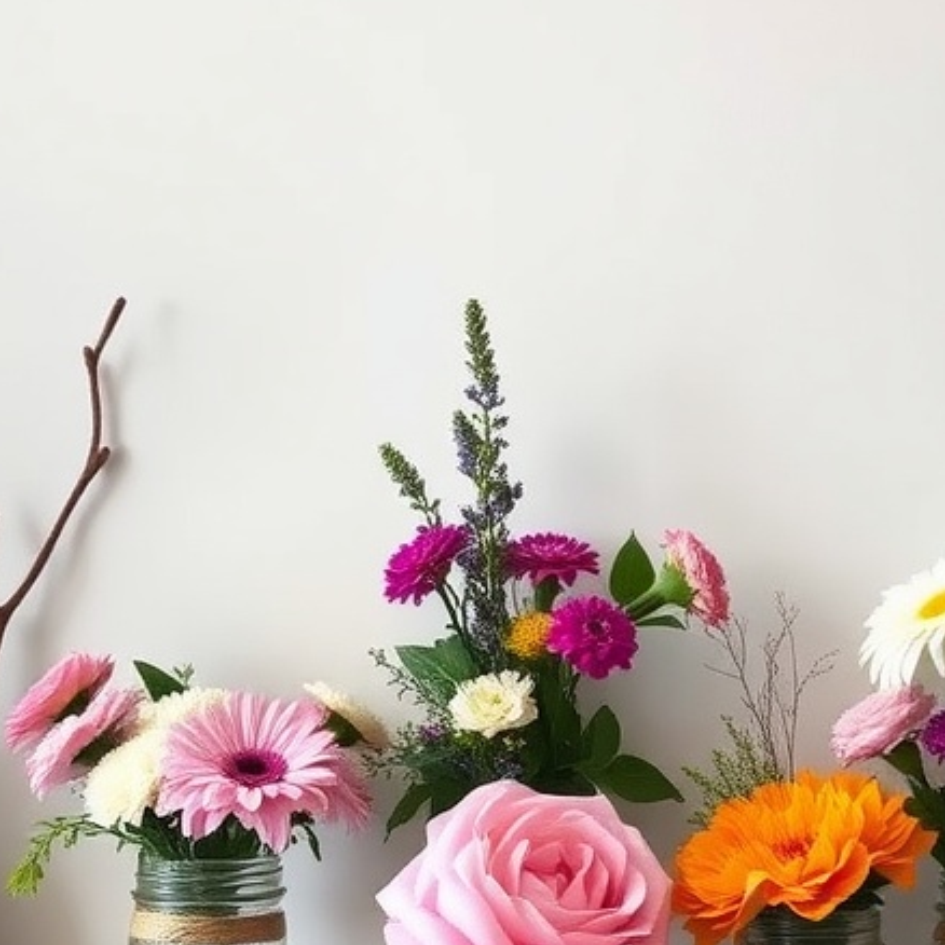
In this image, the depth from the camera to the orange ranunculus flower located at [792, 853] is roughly 1.38m.
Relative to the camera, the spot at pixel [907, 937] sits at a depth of 1.50m.
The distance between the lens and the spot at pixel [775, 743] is 1.51m.
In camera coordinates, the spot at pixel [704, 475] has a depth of 1.53m.
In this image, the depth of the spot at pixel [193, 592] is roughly 1.58m.
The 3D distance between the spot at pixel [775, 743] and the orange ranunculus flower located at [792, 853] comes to 0.14m.
